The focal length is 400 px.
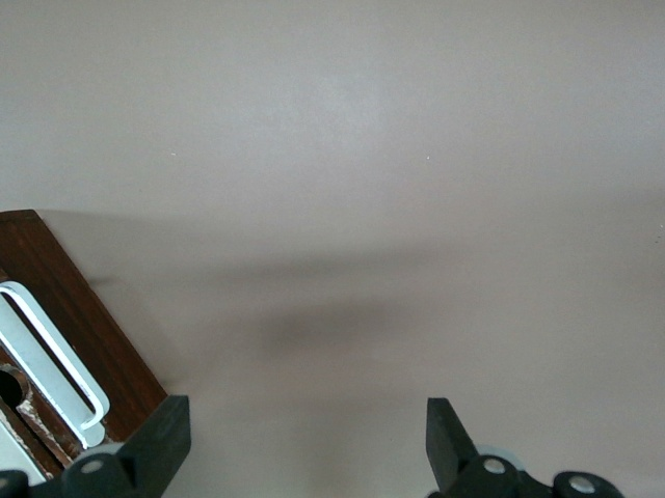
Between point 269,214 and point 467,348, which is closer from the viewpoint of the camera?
point 269,214

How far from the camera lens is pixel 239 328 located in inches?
22.70

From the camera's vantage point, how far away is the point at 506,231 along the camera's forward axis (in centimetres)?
55.7

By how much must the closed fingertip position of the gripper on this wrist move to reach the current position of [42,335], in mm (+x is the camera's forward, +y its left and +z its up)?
(236, 281, -28)

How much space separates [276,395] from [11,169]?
1.534ft

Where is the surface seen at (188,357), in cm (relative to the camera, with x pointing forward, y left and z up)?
(58.3, 21.3, -14.9)

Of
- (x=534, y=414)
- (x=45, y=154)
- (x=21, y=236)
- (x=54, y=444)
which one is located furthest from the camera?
(x=534, y=414)

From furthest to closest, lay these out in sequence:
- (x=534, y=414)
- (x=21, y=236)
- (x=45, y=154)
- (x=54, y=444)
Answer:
(x=534, y=414) > (x=45, y=154) > (x=21, y=236) > (x=54, y=444)

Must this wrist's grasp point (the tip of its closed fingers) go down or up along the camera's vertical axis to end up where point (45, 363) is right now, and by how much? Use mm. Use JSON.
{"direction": "down", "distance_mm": 55}

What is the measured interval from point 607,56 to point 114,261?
0.699 m

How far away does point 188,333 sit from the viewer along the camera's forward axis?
0.575 meters

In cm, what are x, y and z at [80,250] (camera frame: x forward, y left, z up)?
(54.1, 34.5, 0.6)

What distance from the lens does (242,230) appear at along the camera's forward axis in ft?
1.786

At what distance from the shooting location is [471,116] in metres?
0.521

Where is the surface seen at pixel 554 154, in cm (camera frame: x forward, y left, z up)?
(53.5, -29.3, 13.5)

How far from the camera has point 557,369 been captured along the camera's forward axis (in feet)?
1.997

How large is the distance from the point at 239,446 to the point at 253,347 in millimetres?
170

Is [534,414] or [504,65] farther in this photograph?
[534,414]

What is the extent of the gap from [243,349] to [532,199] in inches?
17.97

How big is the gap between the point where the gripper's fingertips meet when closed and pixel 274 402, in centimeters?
48.0

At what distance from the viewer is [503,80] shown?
512 millimetres

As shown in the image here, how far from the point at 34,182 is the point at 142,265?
16.9 cm

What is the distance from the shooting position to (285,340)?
0.583 m

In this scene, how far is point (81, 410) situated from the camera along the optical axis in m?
0.407

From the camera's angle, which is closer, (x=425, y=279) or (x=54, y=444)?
(x=54, y=444)

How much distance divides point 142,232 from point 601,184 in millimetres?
626

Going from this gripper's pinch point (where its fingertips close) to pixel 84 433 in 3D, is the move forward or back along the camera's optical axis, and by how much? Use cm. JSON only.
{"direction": "forward", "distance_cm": 24.0}
